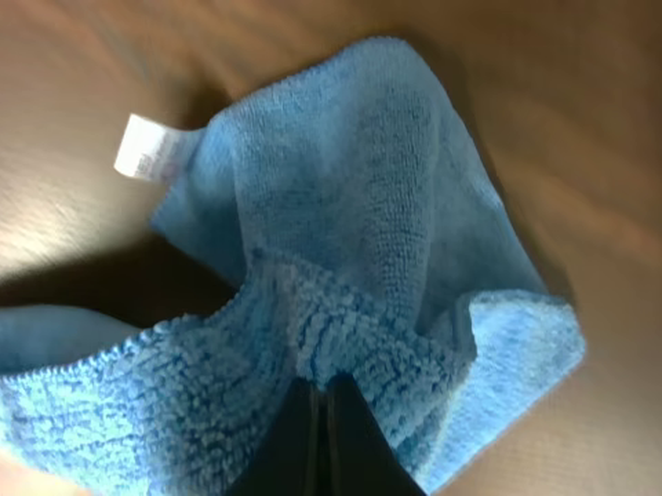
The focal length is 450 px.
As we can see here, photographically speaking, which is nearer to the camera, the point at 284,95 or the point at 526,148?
the point at 284,95

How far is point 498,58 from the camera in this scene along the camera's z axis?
189mm

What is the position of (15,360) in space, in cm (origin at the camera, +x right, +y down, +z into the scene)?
(-11.5, 4.1, 15.9)

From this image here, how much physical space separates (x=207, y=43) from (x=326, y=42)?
0.046 metres

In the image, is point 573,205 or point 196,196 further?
point 573,205

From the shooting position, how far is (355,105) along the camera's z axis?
0.539 feet

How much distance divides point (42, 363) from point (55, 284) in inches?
1.50

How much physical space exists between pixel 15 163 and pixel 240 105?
0.090 m

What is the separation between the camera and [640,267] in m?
0.232

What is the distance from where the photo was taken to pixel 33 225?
6.89 inches

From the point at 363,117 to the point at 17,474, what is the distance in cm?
22.6

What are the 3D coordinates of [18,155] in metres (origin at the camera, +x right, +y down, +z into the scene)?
(-0.120, -0.036, 0.166)

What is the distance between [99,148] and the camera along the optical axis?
17.1cm

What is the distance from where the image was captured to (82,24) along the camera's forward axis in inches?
6.25

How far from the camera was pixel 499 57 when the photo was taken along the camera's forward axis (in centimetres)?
18.9

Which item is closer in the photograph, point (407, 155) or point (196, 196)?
point (407, 155)

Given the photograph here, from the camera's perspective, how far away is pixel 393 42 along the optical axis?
6.84 inches
